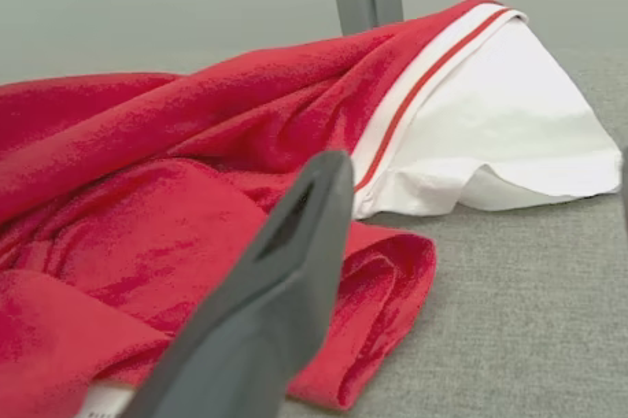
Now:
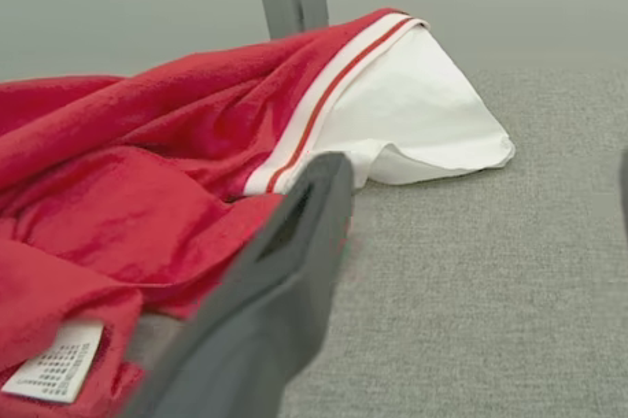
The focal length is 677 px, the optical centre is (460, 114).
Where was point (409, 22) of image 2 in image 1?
[504, 14]
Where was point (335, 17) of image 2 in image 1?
[414, 11]
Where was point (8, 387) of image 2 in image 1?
out of view
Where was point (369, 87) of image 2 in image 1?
[457, 92]
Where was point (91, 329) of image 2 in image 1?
[123, 393]
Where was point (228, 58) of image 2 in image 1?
[295, 55]
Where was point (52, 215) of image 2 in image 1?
[90, 242]
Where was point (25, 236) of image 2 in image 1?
[57, 267]
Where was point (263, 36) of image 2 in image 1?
[336, 33]
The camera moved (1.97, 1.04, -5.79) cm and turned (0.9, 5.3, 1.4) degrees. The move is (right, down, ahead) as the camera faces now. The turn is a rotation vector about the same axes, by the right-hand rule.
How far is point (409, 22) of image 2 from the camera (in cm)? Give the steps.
Same point in image 1: (504, 14)
Lens distortion: small
Without the rotation = (504, 14) rotated by (-0.9, -5.3, -1.4) degrees = (439, 25)
Parallax in x = 439 − 409 = 30 px
Pixels from centre = 439 − 460 = -21 px
Depth = (focal length × move right − pixels from centre × move ahead) ÷ parallax = (677 × 1.97 − (-21) × (-5.79)) ÷ 30 = (1333.69 − 121.59) ÷ 30 = 1212.1 ÷ 30 = 40.4 cm
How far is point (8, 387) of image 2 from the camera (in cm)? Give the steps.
Same point in image 1: out of view, so can't triangulate
Depth by eye ≈ 23.1 cm
